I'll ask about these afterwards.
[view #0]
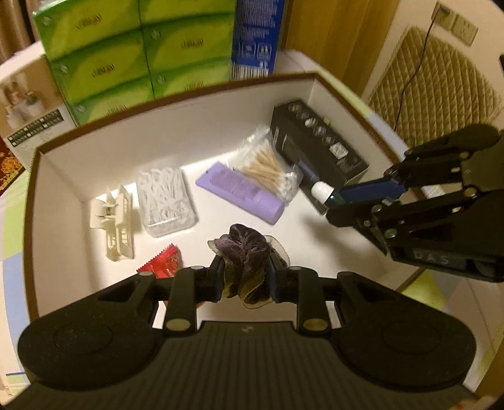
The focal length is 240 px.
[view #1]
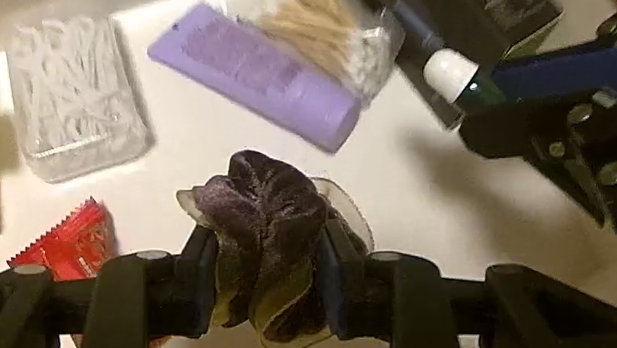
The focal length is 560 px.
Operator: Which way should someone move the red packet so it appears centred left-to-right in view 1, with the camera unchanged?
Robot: right
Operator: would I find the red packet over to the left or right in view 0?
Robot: left
